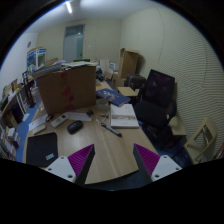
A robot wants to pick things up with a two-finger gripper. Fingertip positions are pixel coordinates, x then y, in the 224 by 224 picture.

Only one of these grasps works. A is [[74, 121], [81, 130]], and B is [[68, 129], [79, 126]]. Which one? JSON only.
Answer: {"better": "A", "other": "too_narrow"}

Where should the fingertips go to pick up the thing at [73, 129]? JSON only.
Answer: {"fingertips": [[66, 126], [74, 134]]}

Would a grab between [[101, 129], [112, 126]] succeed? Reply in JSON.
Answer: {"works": false, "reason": "blocked"}

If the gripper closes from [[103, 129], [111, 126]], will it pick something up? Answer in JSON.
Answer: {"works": false, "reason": "blocked"}

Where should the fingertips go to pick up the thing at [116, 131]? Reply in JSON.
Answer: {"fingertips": [[108, 133], [116, 129]]}

